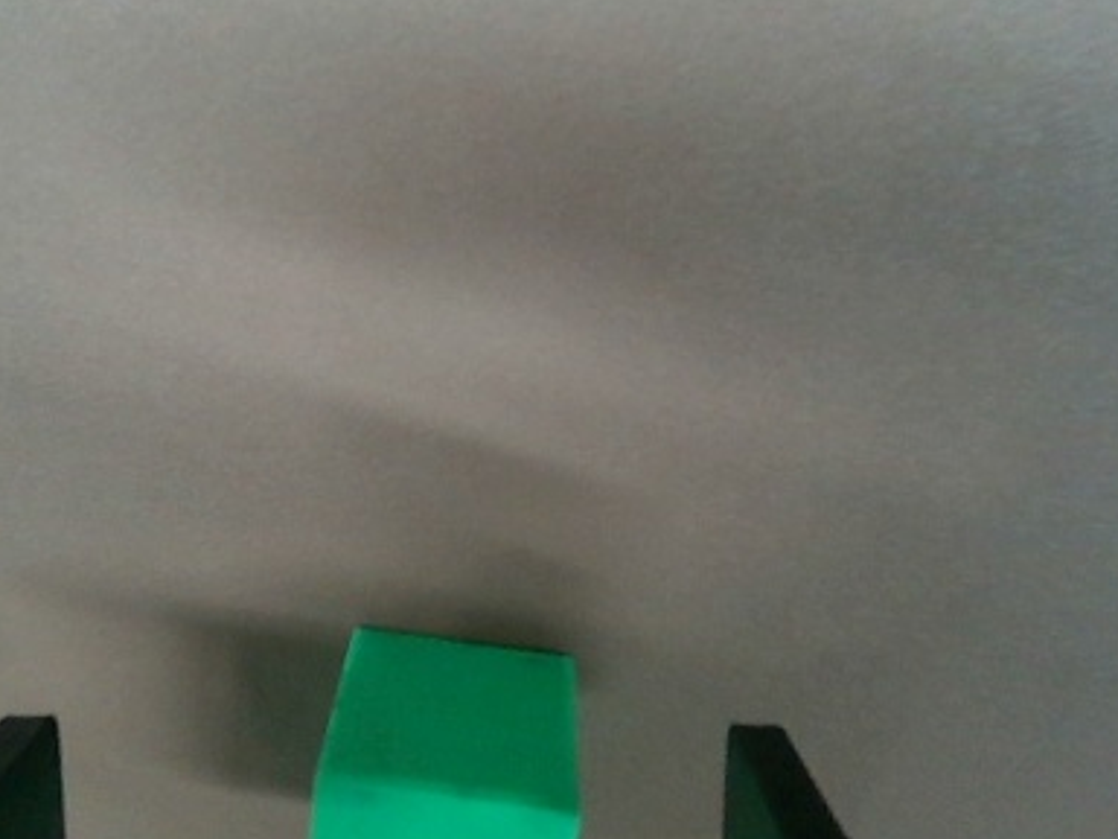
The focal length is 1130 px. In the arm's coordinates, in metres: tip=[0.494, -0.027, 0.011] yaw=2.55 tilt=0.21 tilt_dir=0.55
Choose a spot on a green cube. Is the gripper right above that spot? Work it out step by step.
Green cube: at (435, 814)
Spot straight below the gripper: (394, 794)
Offset right in the image: about 0.008 m
Offset up in the image: about 0.013 m
Image right, in the arm's axes = (cos(yaw), sin(yaw)) = (cos(2.55), sin(2.55)) = (-0.830, 0.558)
Image up, in the arm's axes = (-sin(yaw), cos(yaw)) = (-0.558, -0.830)
Move = offset right * image right + offset up * image up = 0.008 * (-0.830, 0.558) + 0.013 * (-0.558, -0.830) = (-0.014, -0.006) m
Target = tip + move = (0.494, -0.027) + (-0.014, -0.006) = (0.480, -0.033) m
Length of the move = sqrt((-0.014)^2 + (-0.006)^2) = 0.015 m
Lined up (within 0.02 m)? 0.015 < 0.02, so yes
